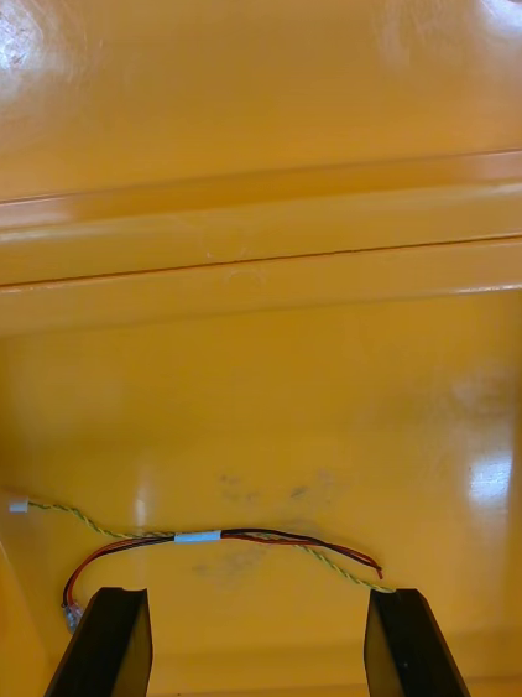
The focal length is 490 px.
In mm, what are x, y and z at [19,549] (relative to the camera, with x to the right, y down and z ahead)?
(-130, 107, 255)

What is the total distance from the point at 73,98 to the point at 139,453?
152 mm

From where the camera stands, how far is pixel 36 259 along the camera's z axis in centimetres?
13.5

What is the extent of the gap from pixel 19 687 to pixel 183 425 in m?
0.186

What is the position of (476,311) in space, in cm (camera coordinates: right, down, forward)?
(9.2, -1.6, 20.9)

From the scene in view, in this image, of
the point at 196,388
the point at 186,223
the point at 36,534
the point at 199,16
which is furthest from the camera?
the point at 36,534

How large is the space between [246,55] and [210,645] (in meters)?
0.302

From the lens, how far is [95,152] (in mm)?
185

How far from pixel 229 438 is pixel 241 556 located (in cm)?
7.4

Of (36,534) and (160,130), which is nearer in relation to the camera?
(160,130)

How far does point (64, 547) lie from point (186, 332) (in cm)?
14.1

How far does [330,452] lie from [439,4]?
0.181 metres

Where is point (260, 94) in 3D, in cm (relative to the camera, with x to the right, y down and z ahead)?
(0.0, -9.1, 17.8)

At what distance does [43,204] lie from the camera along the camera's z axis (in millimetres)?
186

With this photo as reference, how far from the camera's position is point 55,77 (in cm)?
17.5

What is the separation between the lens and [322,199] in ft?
0.426

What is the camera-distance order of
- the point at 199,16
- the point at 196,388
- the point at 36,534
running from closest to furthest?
the point at 199,16 → the point at 196,388 → the point at 36,534

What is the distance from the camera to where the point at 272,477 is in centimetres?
23.8

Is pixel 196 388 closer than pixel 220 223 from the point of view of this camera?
No

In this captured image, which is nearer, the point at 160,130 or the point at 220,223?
the point at 220,223

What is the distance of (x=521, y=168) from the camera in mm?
153

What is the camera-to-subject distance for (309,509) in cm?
24.6

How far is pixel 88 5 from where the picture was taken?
6.57 inches
